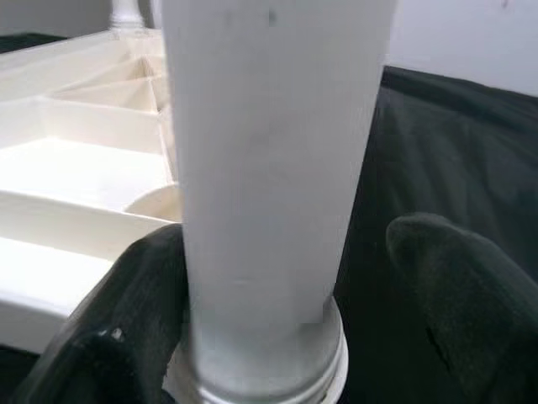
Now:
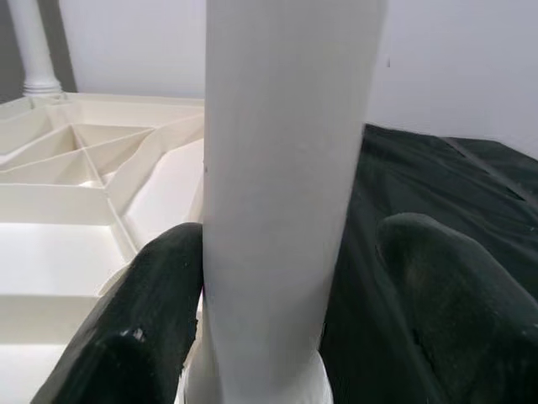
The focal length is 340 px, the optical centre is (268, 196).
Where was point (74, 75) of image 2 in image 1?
[152, 10]
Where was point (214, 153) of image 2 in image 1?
moved
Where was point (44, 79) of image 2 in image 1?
[129, 14]
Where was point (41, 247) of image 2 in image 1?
[89, 160]
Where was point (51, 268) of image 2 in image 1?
[91, 179]
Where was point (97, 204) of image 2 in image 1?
[146, 127]
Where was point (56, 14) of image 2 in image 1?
out of view
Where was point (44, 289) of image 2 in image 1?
[79, 196]
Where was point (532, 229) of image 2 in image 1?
out of view
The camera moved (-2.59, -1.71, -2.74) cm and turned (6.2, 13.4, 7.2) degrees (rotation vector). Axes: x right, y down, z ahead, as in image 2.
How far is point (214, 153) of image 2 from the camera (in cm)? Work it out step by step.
Match in image 1: it moved, so can't triangulate
Estimated depth ≈ 7.2 cm
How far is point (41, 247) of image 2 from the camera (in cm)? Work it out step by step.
Match in image 1: (89, 160)
Lens distortion: small
With the camera's turn undone = (89, 160) rotated by (-6.2, -13.4, -7.2) degrees = (-30, 226)
Parallax in x = -30 - 41 = -71 px
Pixels from centre = -30 - 268 = -298 px
Depth = (focal length × move right - pixels from centre × move ahead) / parallax = (340 × (-2.59) - (-298) × (-2.74)) / (-71) = (-880.6 - 816.52) / (-71) = -1697.12 / (-71) = 23.9 cm
